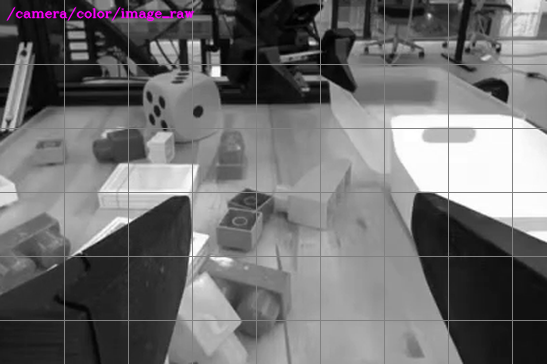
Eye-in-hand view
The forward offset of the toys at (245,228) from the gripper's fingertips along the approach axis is 234 millimetres.
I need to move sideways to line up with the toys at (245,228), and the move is 33 millimetres to the left.
